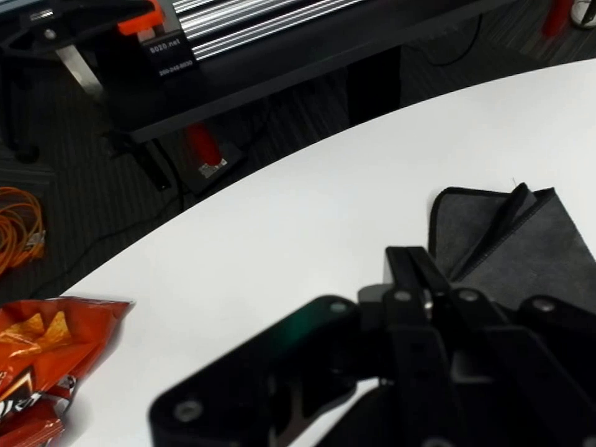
How much distance separates the camera from the red chip bag at (27,366)?
A. 0.368 m
B. 0.214 m
=> A
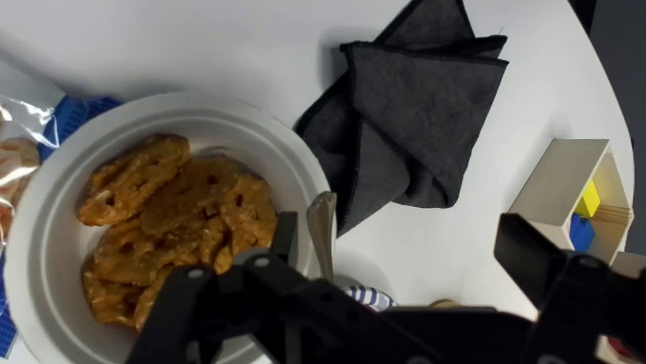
How much distance separates the camera from the surface at (402,69)?
A. 0.449 m
B. 0.280 m
=> B
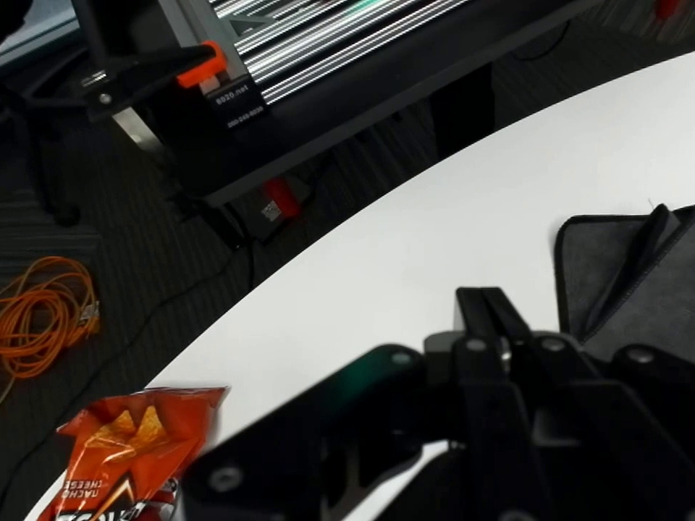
How much distance separates the camera from the surface at (322,409)?
A. 0.214 m
B. 0.102 m
C. 0.447 m
=> B
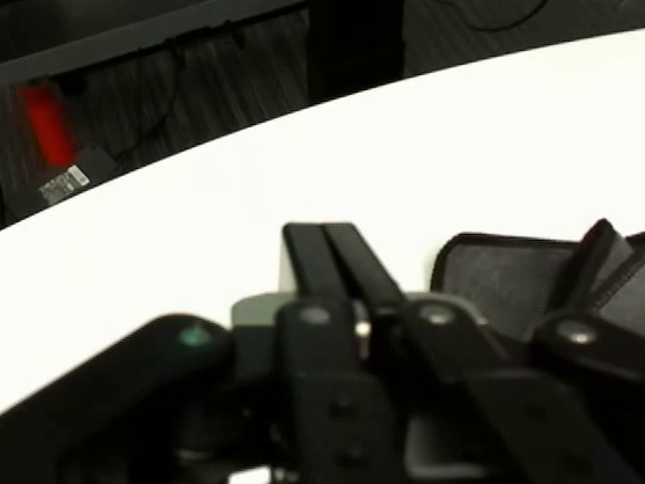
How much distance separates the camera from the surface at (241,138)?
A. 0.109 m
B. 0.231 m
C. 0.490 m
D. 1.036 m
=> C
